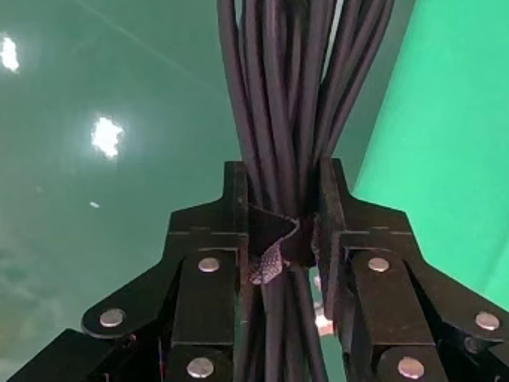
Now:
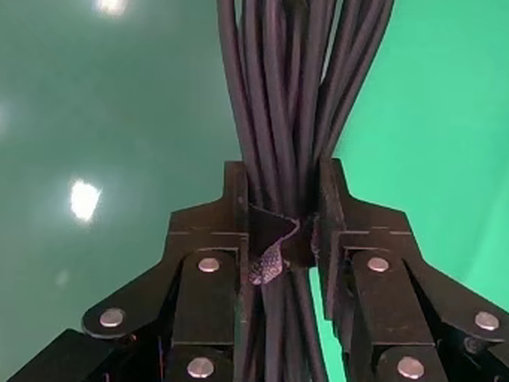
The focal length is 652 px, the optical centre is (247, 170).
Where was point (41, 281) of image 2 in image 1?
[69, 215]
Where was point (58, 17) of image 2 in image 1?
out of view
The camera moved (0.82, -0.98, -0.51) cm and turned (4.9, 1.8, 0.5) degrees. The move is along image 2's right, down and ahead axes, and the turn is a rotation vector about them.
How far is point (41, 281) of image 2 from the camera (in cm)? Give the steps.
Same point in image 1: (69, 215)
Lens distortion: small
Corrected for the turn = (69, 215) rotated by (-4.9, -1.8, -0.5) degrees = (46, 274)
Disparity in y = 274 - 281 = -7 px, too small to triangulate
Estimated depth ≈ 80.1 cm
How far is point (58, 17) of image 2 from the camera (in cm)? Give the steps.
Same point in image 1: out of view, so can't triangulate
Estimated depth ≈ 65.3 cm
